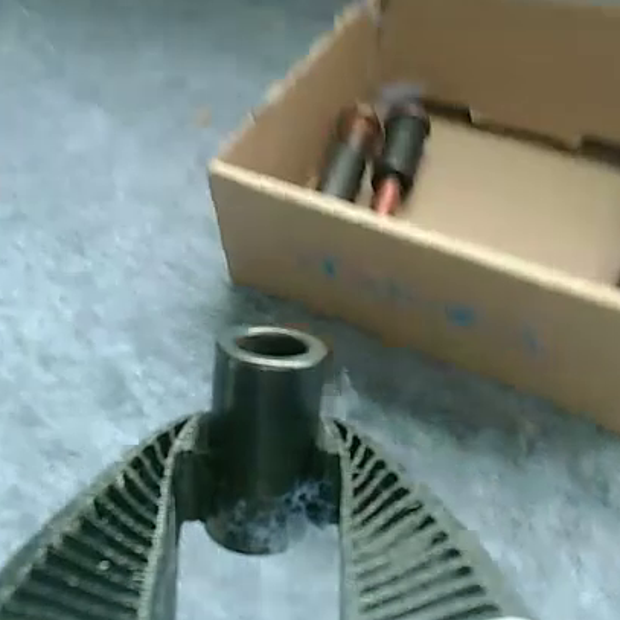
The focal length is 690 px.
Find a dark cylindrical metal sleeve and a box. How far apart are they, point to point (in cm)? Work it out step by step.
Dark cylindrical metal sleeve: at (259, 431), depth ~ 10.6 cm
Box: at (578, 99), depth ~ 28.8 cm
Difference across the image ~ 16.0 cm
Depth difference = 28.8 - 10.6 = 18.2 cm
Distance = sqrt(difference across the image**2 + depth difference**2) = sqrt(16.0**2 + 18.2**2) = 24.2 cm
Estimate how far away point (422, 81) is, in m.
0.315
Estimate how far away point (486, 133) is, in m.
0.310
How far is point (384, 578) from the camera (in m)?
0.086
